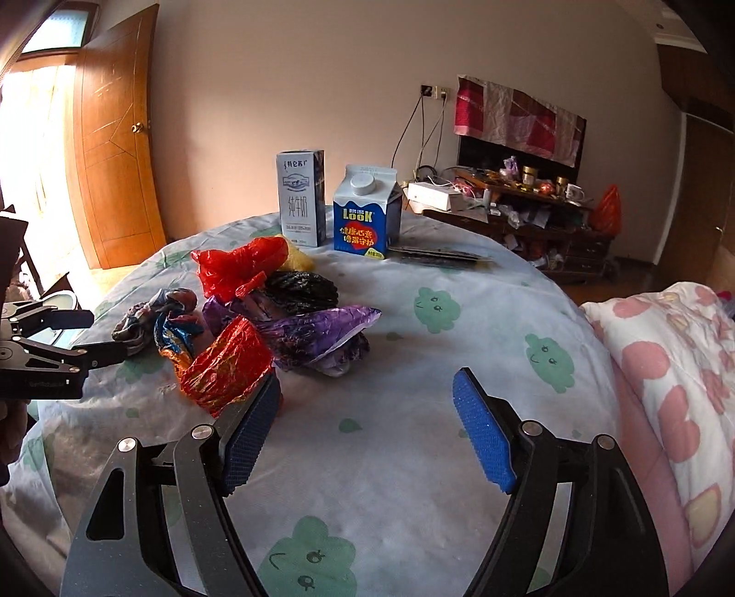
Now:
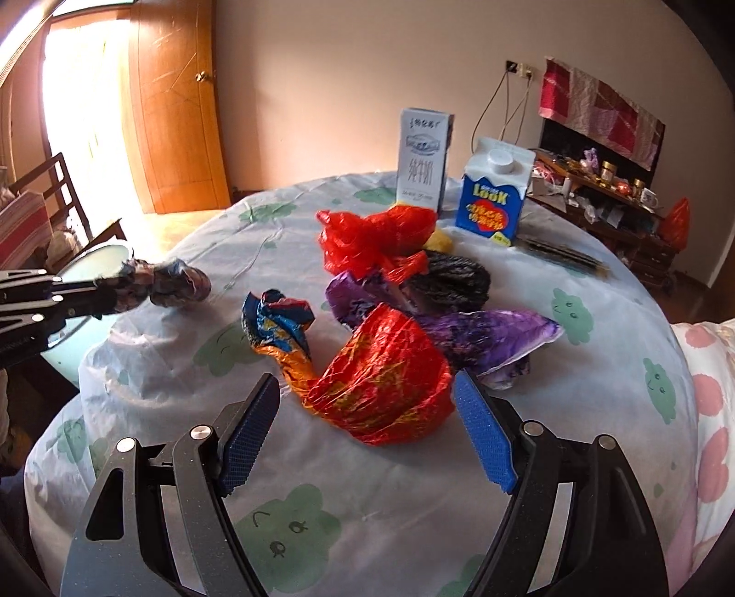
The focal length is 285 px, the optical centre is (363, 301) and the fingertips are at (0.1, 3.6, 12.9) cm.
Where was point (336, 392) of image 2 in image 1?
[195, 378]
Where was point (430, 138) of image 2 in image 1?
[301, 176]
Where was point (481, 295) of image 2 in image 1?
[330, 302]
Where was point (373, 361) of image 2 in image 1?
[219, 355]
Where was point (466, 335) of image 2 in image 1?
[295, 331]
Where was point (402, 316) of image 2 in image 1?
[247, 322]
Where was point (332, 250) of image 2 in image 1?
[204, 280]
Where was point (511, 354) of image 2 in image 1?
[335, 342]
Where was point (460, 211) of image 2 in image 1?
[336, 235]
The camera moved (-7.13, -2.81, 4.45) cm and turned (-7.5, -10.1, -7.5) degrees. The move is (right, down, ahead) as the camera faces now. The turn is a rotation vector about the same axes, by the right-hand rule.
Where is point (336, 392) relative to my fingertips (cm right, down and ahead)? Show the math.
Match in image 1: (195, 378)
Lens distortion: too large to triangulate
Depth ~ 13.3 cm
Right of the camera ~ -1.3 cm
Down from the camera ~ 4.4 cm
From the fingertips = (right, down, depth) - fingertips = (-1.3, 4.4, 13.3) - (0.1, 3.6, 12.9) = (-1.4, 0.8, 0.4) cm
Between the fingers? yes
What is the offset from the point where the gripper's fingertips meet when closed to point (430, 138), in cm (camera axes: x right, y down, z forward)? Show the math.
Match in image 1: (301, 176)
Lens distortion: too large to triangulate
Depth ~ 26.9 cm
Right of the camera ~ 7.4 cm
Down from the camera ~ -17.9 cm
From the fingertips = (right, down, depth) - fingertips = (7.4, -17.9, 26.9) - (0.1, 3.6, 12.9) = (7.3, -21.5, 14.0) cm
Between the fingers? no
